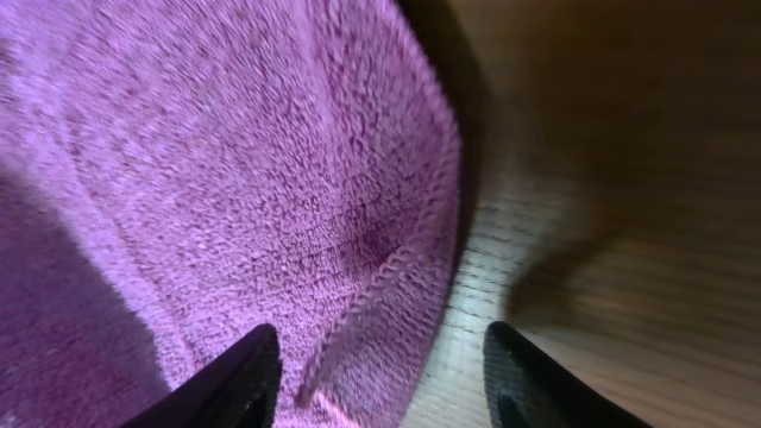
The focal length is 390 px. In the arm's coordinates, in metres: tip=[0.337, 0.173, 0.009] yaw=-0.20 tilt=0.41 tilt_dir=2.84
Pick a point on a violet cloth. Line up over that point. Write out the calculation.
Violet cloth: at (231, 143)
Where the gripper would land: (376, 353)
Offset right in the image ≈ -0.054 m
Offset up in the image ≈ 0.044 m
Image right, in the arm's axes = (cos(yaw), sin(yaw)) = (cos(-0.20), sin(-0.20)) = (0.980, -0.199)
Image up, in the arm's axes = (-sin(yaw), cos(yaw)) = (0.199, 0.980)
Move = offset right · image right + offset up · image up = -0.054 · (0.980, -0.199) + 0.044 · (0.199, 0.980) = (-0.044, 0.054) m
Goal = tip + move = (0.337, 0.173) + (-0.044, 0.054) = (0.293, 0.227) m
Length of the move = √((-0.044)² + 0.054²) = 0.070 m
Already lined up (within 0.02 m)? 0.070 ≥ 0.02, so no
